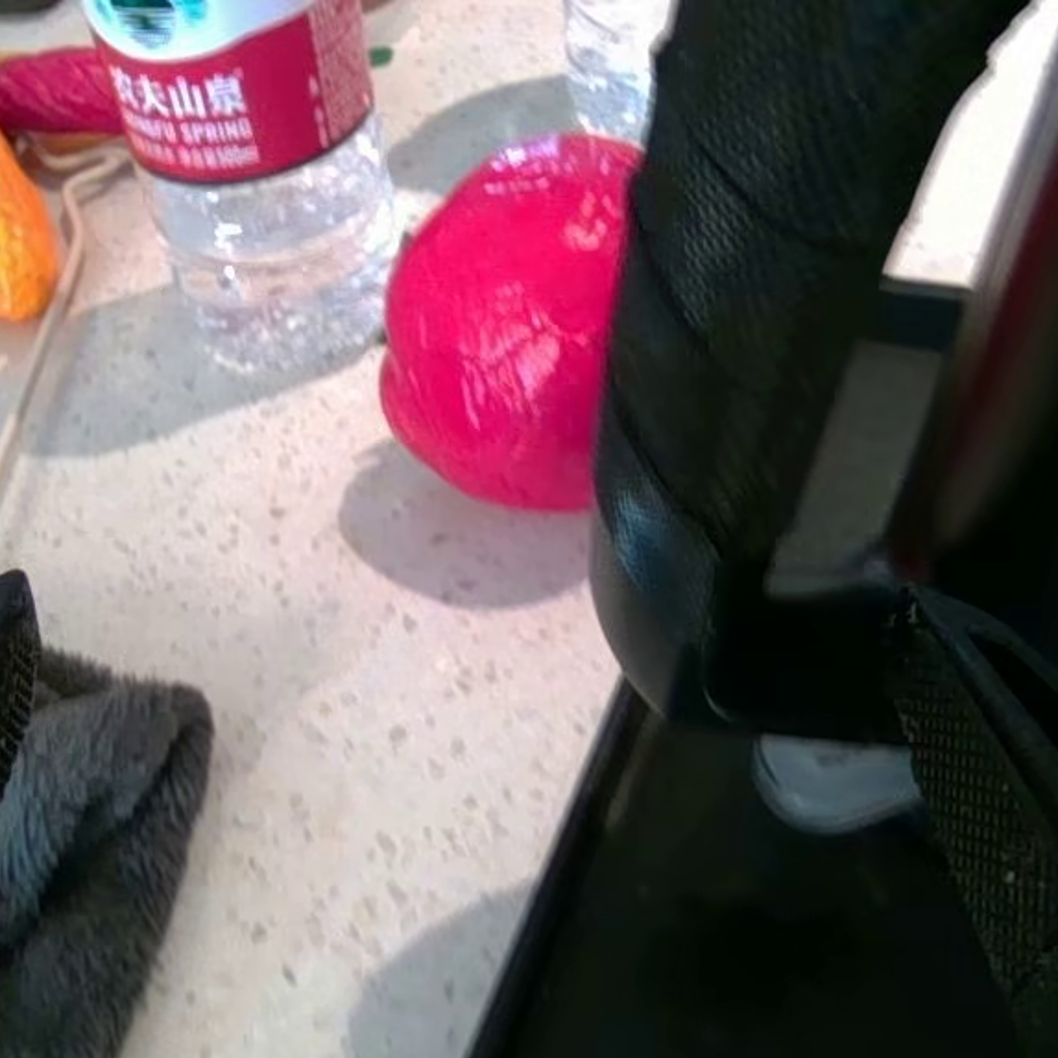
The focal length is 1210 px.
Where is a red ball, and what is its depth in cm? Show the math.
Location: (504, 270)
Opposite edges: (476, 495), (526, 142)
Size in the image = √((526 − 476)² + (495 − 142)²) = 357 px
Real size ≈ 7.4 cm
Distance from the camera = focal length × real size ÷ size in the image = 1210 × 7.4 ÷ 357 = 25.1 cm
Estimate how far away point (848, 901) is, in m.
0.213
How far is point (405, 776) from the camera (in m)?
0.251
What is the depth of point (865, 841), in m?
0.220
